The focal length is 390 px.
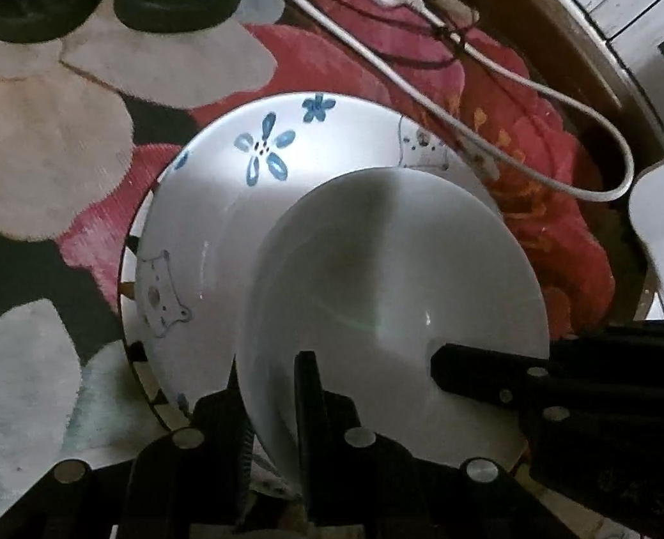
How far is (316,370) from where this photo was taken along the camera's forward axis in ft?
0.355

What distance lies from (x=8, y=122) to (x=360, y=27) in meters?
0.283

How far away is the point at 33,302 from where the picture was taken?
149mm

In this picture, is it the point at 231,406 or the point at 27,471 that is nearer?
the point at 231,406

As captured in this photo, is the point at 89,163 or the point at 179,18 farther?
the point at 179,18

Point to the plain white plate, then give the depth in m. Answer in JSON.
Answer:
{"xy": [383, 299], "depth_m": 0.148}

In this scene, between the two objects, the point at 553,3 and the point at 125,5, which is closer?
the point at 125,5

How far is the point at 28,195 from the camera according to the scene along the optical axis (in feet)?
0.521

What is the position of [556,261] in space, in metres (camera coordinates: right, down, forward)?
(0.198, -0.006, 0.305)

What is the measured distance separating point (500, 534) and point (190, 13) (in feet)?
0.962

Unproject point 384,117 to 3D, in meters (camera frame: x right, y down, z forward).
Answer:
(0.029, -0.078, 0.193)

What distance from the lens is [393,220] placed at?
136 millimetres

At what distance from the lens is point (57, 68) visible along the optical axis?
180mm

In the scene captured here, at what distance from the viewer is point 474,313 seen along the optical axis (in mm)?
141

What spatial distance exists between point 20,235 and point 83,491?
15.9 cm

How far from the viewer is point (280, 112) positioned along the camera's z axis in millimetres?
174

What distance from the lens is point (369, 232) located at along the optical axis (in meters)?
0.139

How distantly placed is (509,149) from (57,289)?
0.366m
